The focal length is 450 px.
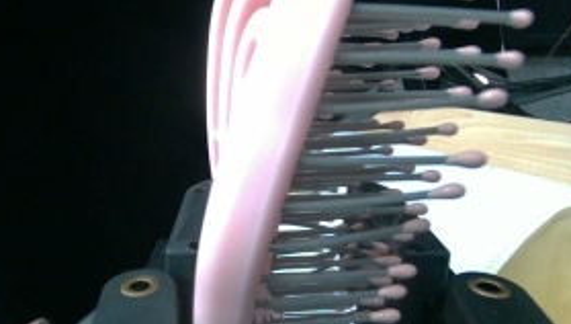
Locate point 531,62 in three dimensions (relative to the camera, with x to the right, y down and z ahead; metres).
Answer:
(0.769, -0.310, 1.503)

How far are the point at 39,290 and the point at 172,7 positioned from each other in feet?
2.412

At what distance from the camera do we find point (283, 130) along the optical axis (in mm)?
57

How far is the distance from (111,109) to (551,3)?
4.077ft

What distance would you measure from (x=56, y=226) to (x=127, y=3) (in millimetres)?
533

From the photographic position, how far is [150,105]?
1.054 meters

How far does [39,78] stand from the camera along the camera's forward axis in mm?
899

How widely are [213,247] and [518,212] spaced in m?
0.363

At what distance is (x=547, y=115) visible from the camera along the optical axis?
1.356 meters

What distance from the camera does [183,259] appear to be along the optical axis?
2.95 inches

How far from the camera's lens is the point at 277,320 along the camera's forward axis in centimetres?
7.4

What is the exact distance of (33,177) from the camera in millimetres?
936

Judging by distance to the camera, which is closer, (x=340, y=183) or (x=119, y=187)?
(x=340, y=183)

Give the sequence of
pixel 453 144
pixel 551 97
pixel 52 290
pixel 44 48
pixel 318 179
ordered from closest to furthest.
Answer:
pixel 318 179, pixel 453 144, pixel 44 48, pixel 52 290, pixel 551 97

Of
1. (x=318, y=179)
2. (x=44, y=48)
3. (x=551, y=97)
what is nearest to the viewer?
(x=318, y=179)

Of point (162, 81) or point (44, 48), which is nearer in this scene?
point (44, 48)

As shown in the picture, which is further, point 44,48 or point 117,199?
point 117,199

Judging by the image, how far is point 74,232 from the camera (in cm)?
101.6

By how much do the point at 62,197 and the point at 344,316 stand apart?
1.050 metres

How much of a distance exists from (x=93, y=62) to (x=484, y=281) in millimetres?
1016

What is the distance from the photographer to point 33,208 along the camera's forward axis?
3.114 feet

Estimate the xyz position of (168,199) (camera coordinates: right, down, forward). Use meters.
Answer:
(-0.308, 0.100, 1.143)

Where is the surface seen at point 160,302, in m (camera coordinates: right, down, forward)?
(-0.019, 0.022, 0.066)
